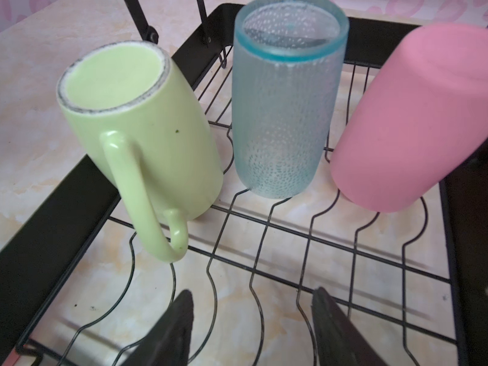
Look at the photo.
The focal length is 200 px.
From the camera's own point of view, is the pink tumbler seen at (428, 120) toward its left or right?
=> Right
Which direction in the picture, left or right, would the pale-green mug seen at (143, 127) travel if it were pushed directly away from the gripper?
=> Left
To reach the pink tumbler seen at (428, 120) from the image centre, should the gripper move away from or towards the image's right edge?
=> Towards
When listing objects in order starting from the image's right edge, does the pale-green mug seen at (143, 127) come before or after the gripper?
=> After
